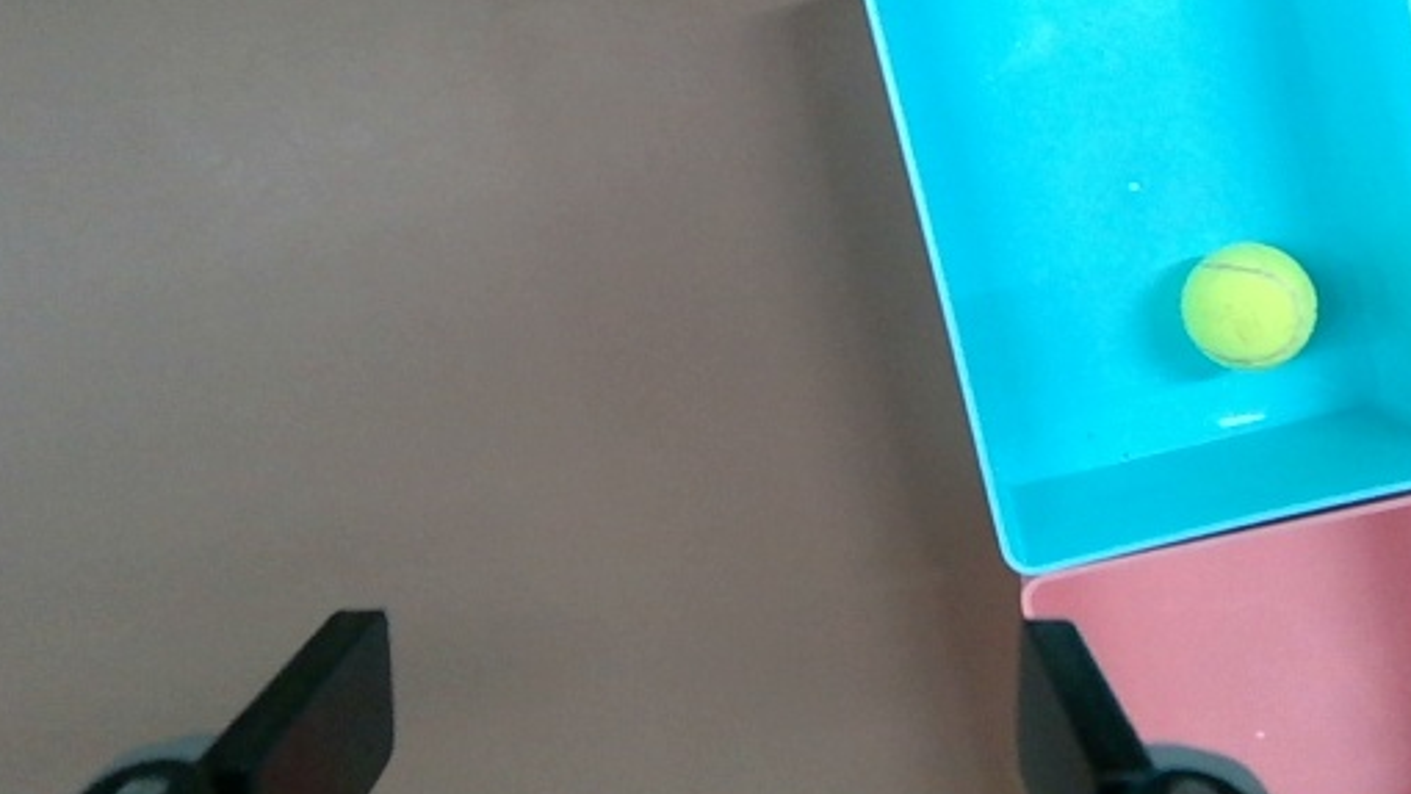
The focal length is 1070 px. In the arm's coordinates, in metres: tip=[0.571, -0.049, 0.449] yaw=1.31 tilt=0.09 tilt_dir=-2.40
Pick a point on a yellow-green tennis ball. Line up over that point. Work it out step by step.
Yellow-green tennis ball: at (1249, 291)
Spot straight below the gripper: (817, 307)
Error right in the picture ≈ 0.219 m
Error up in the picture ≈ 0.013 m
Picture right, in the arm's axes = (cos(yaw), sin(yaw)) = (cos(1.31), sin(1.31)) = (0.258, 0.966)
Picture up, in the arm's axes = (-sin(yaw), cos(yaw)) = (-0.966, 0.258)
Move = error right * picture right + error up * picture up = 0.219 * (0.258, 0.966) + 0.013 * (-0.966, 0.258) = (0.044, 0.215) m
Goal = tip + move = (0.571, -0.049) + (0.044, 0.215) = (0.615, 0.166) m
Length of the move = sqrt(0.044^2 + 0.215^2) = 0.219 m
Lined up before moving (within 0.02 m)? 0.219 >= 0.02, so no
